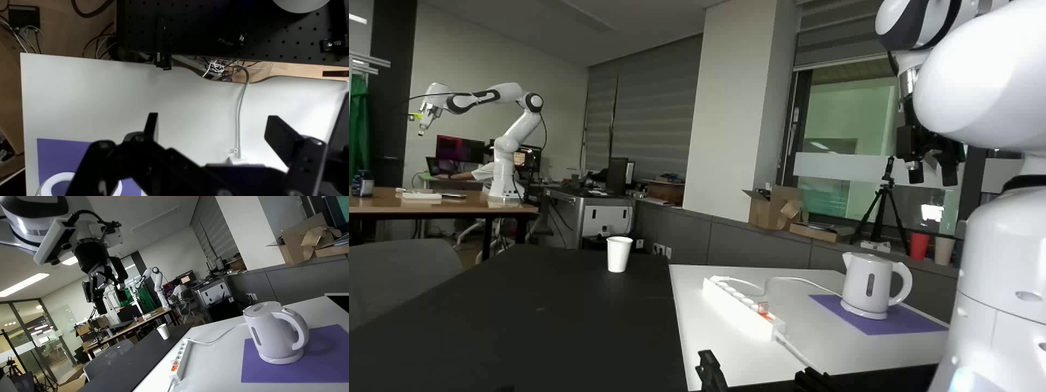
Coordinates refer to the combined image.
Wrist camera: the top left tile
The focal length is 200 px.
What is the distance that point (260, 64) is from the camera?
545 millimetres

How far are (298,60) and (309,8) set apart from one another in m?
0.111

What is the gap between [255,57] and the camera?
0.469 meters

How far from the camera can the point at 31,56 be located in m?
0.569

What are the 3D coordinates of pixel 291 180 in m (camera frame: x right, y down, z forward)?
(0.045, 0.031, 0.077)

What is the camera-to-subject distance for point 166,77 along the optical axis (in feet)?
1.841

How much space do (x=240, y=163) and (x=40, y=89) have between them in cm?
60.9

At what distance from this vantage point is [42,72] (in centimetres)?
57.5

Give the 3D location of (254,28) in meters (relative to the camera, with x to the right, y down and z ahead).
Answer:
(0.181, -0.159, 0.456)

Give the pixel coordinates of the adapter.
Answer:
(237, 160)

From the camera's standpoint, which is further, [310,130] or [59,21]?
[59,21]

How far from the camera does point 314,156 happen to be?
95 mm

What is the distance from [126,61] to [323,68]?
0.542m

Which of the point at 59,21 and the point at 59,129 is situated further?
the point at 59,21

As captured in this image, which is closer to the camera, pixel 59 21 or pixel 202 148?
pixel 202 148

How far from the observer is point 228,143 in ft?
1.912

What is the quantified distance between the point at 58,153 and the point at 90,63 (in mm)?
297

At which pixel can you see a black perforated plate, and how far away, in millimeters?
[191, 35], 469 millimeters

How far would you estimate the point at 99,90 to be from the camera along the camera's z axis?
57.6cm
